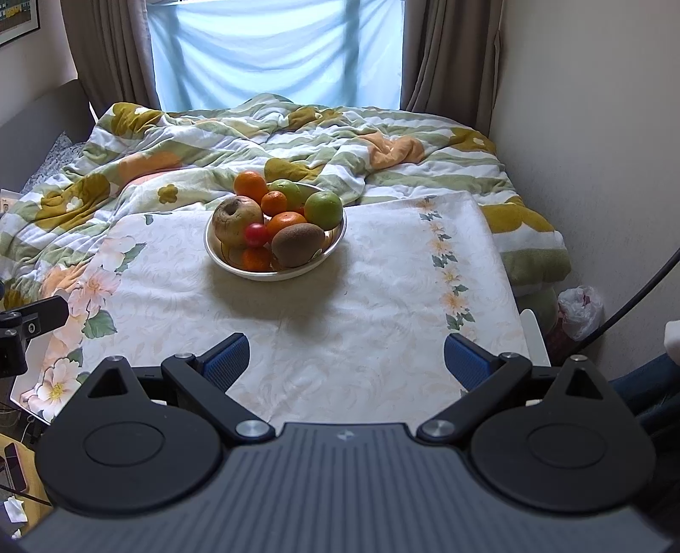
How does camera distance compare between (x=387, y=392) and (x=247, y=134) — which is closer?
(x=387, y=392)

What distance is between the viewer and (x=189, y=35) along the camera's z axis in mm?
1148

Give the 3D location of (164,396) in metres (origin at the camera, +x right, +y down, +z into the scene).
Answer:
(-0.054, 0.041, 0.078)

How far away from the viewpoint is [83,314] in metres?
0.335

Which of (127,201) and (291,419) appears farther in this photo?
(127,201)

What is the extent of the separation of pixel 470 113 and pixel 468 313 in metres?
1.319

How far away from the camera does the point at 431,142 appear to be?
101.5 centimetres

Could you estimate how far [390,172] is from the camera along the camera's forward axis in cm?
92.6

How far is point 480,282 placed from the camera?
38.8 centimetres

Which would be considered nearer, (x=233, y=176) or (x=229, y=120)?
(x=233, y=176)

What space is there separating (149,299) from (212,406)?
14.79 inches

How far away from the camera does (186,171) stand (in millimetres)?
825

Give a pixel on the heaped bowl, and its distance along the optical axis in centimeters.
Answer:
(282, 274), 35.5 centimeters

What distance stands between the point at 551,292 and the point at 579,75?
0.650 m

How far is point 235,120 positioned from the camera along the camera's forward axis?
1062 millimetres

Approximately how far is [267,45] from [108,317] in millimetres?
1443

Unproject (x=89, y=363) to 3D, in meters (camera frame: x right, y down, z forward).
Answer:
(-0.321, 0.128, 0.288)

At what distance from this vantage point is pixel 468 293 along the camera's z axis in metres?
0.379
